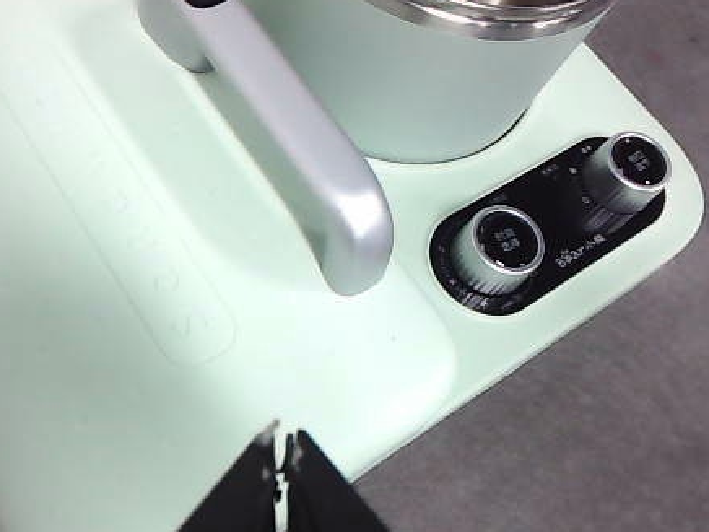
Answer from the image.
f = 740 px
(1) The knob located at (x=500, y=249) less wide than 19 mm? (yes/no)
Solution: no
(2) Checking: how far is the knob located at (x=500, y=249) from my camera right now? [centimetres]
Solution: 30.5 cm
